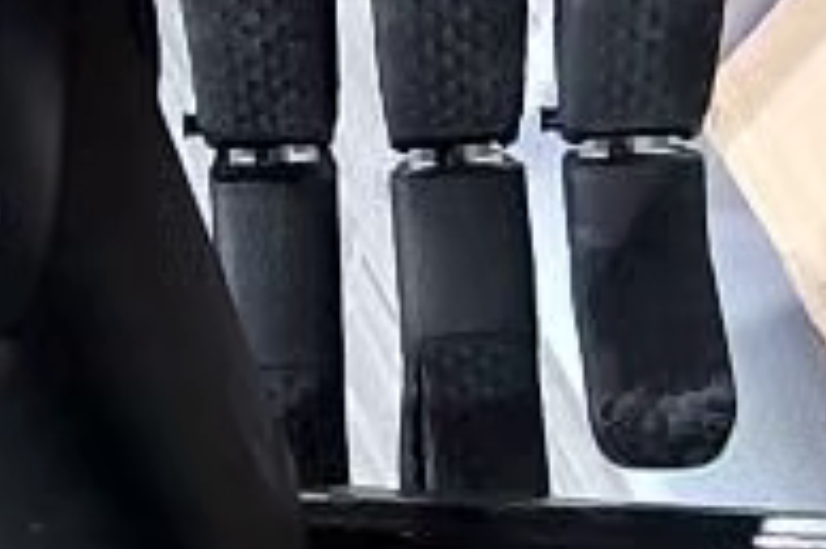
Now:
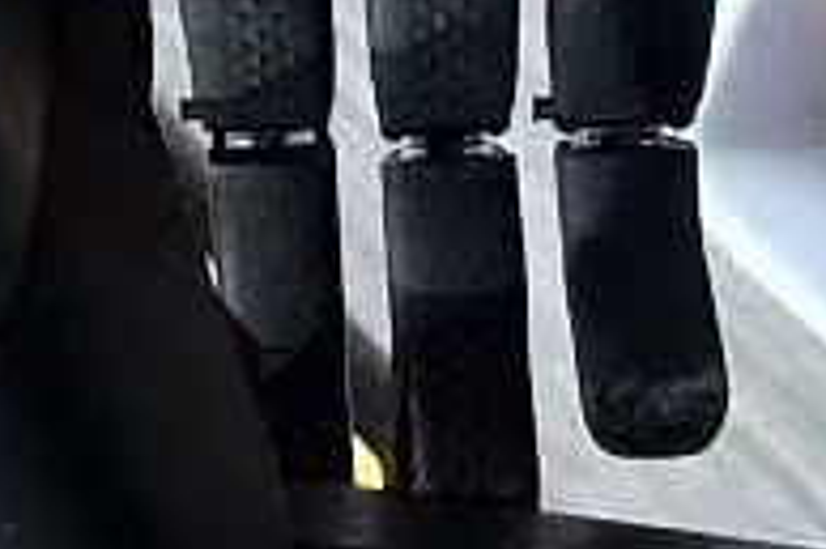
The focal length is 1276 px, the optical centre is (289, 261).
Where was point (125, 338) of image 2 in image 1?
on the gripper
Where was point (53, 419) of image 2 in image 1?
on the gripper
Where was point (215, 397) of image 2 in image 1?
on the gripper
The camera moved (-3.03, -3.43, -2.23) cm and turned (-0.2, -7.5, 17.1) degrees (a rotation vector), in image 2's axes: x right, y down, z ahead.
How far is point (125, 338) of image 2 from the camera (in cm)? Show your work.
Match in image 1: it moves with the camera, so can't triangulate
Estimated depth ≈ 6.4 cm
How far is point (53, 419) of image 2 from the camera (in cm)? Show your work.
Match in image 1: it moves with the camera, so can't triangulate
Estimated depth ≈ 6.0 cm
